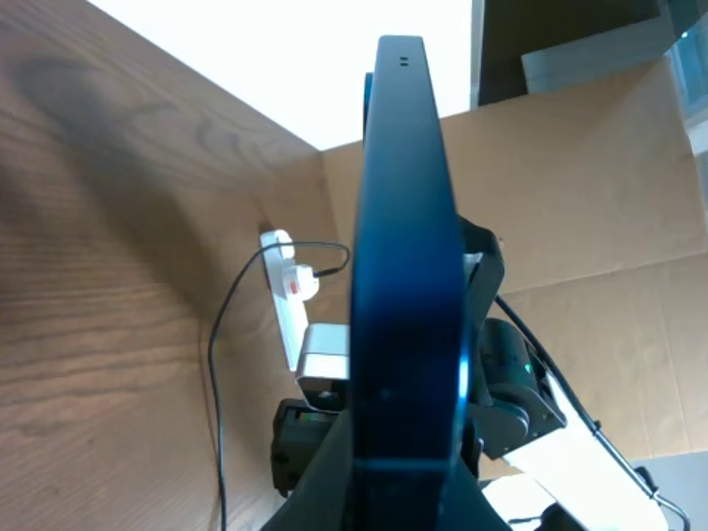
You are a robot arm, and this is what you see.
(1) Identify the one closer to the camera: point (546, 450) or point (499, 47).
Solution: Point (546, 450)
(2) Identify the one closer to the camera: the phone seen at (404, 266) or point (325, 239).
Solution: The phone seen at (404, 266)
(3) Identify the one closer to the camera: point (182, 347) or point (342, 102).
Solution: Point (182, 347)
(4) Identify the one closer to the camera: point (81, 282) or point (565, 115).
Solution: Point (81, 282)
